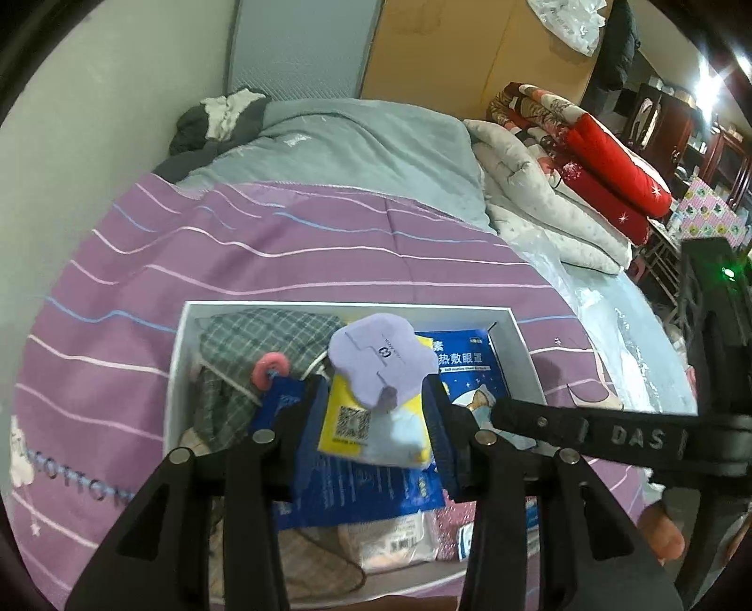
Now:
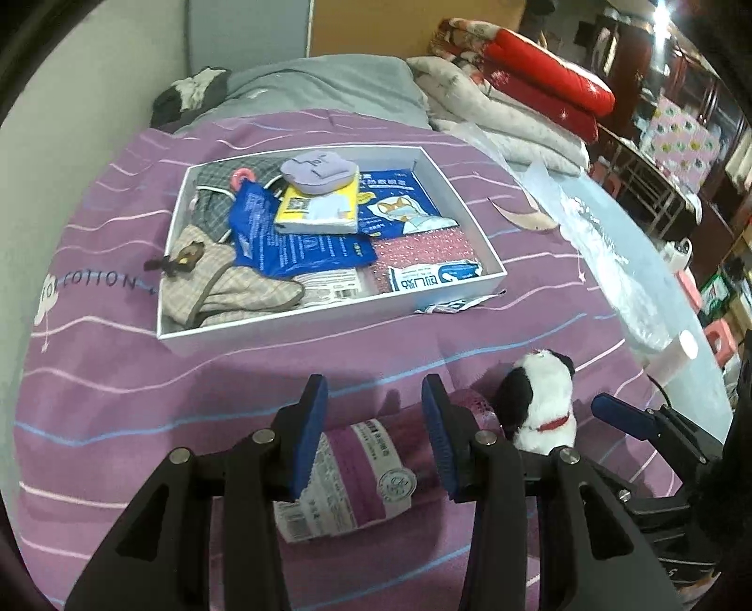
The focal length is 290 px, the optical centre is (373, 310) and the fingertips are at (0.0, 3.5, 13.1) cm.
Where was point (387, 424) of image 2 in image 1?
out of view
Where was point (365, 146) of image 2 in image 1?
[444, 308]
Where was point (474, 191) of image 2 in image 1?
[554, 372]
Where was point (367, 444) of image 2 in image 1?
out of view
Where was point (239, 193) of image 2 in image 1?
[266, 396]
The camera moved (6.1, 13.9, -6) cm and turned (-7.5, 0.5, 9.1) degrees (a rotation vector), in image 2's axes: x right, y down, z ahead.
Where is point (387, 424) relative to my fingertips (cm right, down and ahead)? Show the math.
Same point in image 1: out of view, so can't triangulate
Depth by eye ≈ 13.2 cm
Right of the camera ≈ 0.7 cm
Down from the camera ≈ 5.5 cm
From the fingertips = (right, down, depth) - fingertips = (0.7, 5.5, 13.2) - (0.0, 3.5, 13.1) = (0.7, 2.0, 0.1) cm
Between the fingers? no
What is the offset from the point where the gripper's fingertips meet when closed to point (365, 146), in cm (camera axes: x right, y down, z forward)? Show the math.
Same point in image 1: (444, 308)
Lens distortion: too large to triangulate
Depth by eye ≈ 28.2 cm
Right of the camera ≈ -0.8 cm
Down from the camera ≈ -17.9 cm
From the fingertips = (right, down, depth) - fingertips = (-0.8, -17.9, 28.2) - (0.0, 3.5, 13.1) = (-0.8, -21.4, 15.1) cm
Between the fingers? no
